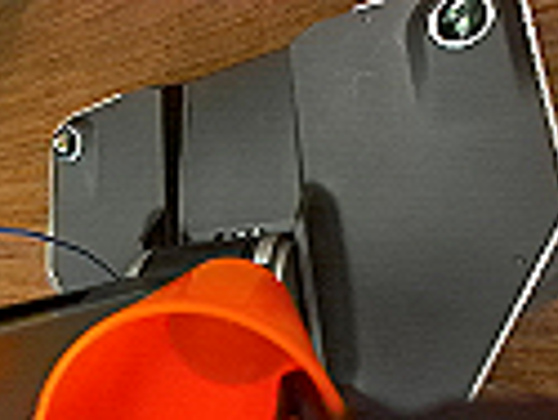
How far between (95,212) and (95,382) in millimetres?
496

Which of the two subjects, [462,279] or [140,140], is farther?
[140,140]

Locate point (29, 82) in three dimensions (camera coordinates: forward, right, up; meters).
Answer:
(0.893, -0.579, 0.296)

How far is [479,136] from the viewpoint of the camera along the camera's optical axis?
39.3 cm

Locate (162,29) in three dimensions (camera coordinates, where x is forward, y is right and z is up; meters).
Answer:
(0.678, -0.199, 0.311)

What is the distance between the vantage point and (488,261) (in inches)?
14.72

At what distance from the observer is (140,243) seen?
1.750ft

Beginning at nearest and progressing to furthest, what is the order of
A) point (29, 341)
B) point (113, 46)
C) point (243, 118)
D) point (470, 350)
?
1. point (29, 341)
2. point (470, 350)
3. point (243, 118)
4. point (113, 46)

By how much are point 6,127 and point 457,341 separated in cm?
101.4

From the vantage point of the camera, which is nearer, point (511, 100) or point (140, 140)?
point (511, 100)

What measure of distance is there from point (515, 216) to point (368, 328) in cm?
16.5

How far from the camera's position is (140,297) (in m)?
0.259

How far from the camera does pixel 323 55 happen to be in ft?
1.520

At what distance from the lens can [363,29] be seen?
44.9 cm

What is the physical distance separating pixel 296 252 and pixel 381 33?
25.3cm

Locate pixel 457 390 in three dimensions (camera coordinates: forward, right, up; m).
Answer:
(0.368, 0.157, -0.160)

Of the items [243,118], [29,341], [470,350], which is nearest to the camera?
[29,341]

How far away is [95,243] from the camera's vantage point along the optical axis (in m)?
0.569

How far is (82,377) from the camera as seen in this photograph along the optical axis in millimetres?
125

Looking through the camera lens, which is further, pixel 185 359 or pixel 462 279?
pixel 462 279

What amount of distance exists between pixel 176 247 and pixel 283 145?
0.609 feet

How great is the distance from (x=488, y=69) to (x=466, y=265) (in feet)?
0.610

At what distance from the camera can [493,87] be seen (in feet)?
1.286
